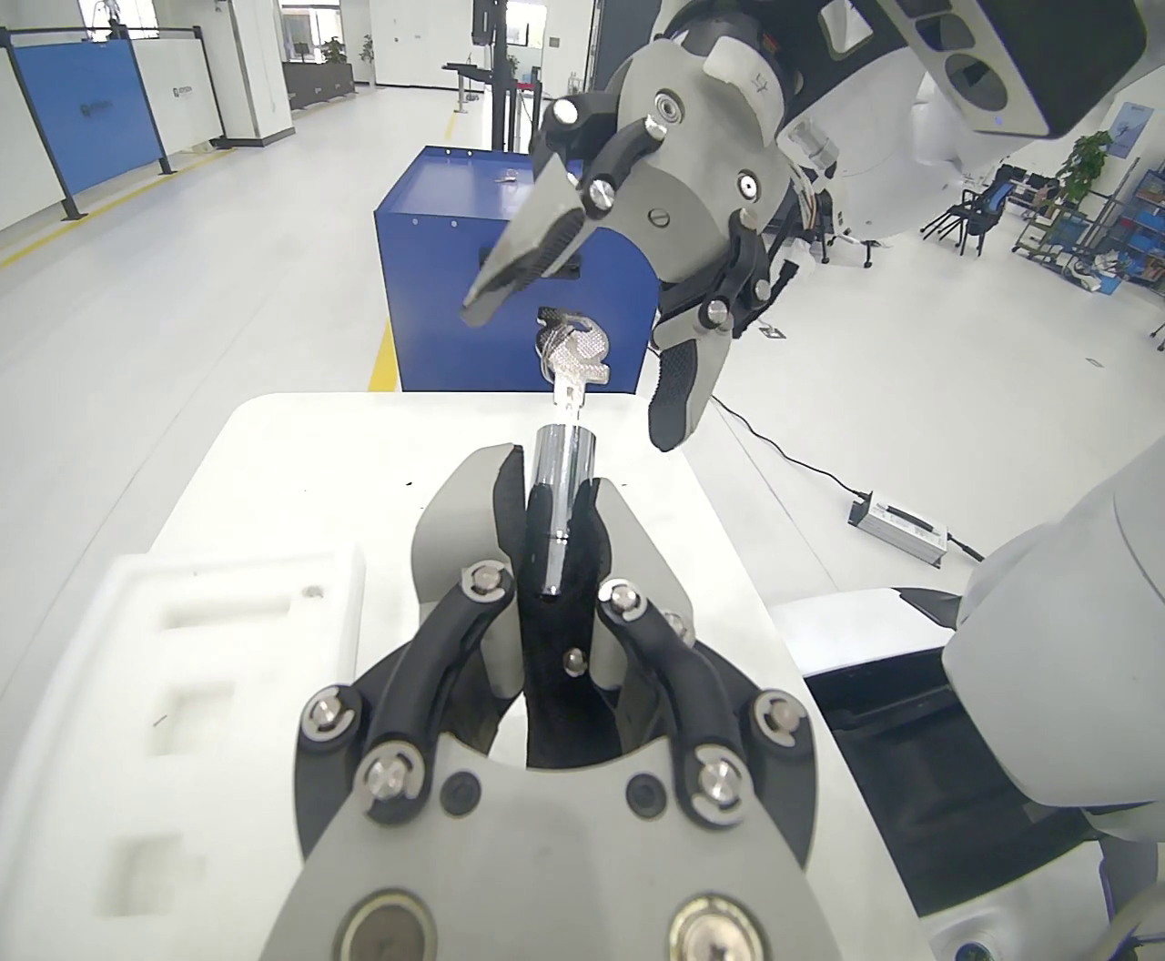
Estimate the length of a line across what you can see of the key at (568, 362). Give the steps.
Real size ≈ 2.1 cm
Opposite edges: (541, 363), (602, 361)
Size in pixels = √((602 - 541)² + (363 - 361)²) = 61 px
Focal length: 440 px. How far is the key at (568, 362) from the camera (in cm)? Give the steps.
Distance from the camera = focal length · real size / size in pixels = 440 · 2.1 / 61 = 15.1 cm
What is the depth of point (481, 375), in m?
0.703
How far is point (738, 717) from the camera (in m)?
0.073
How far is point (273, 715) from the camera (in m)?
0.290
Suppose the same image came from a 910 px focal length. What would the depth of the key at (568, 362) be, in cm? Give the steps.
Distance from the camera = focal length · real size / size in pixels = 910 · 2.1 / 61 = 31.3 cm
